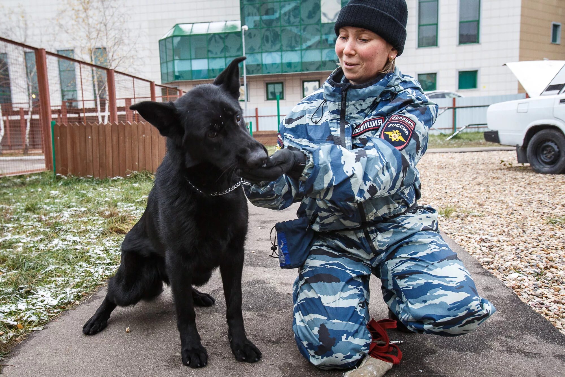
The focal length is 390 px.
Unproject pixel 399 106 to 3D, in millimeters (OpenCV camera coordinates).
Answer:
(600, -421, 1998)

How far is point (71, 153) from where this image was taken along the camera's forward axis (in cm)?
768

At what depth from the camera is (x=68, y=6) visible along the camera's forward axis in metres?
26.7

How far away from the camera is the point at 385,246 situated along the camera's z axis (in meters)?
1.99

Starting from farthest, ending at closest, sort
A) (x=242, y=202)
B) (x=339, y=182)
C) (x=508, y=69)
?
(x=508, y=69)
(x=242, y=202)
(x=339, y=182)

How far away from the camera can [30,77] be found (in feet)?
29.1

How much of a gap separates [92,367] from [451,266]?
1.77m

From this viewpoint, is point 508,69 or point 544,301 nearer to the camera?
point 544,301

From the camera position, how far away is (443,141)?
1578 centimetres

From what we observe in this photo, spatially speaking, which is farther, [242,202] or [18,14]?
[18,14]

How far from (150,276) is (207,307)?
443mm

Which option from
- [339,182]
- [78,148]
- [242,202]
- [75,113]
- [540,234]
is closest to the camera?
[339,182]

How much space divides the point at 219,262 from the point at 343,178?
793 millimetres

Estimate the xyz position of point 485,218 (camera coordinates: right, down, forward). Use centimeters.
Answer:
(224, 33, 429)

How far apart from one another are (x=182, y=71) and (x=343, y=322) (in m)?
27.4

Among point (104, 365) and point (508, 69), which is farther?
point (508, 69)

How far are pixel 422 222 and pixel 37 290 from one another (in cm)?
254

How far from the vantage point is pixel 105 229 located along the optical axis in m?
4.08

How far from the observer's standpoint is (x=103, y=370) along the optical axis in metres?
1.81

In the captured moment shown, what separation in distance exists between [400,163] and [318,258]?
666 millimetres

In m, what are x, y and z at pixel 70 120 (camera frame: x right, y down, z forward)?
(-5.46, -1.75, 9.98)

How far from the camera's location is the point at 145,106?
65.9 inches

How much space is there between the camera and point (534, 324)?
2074mm
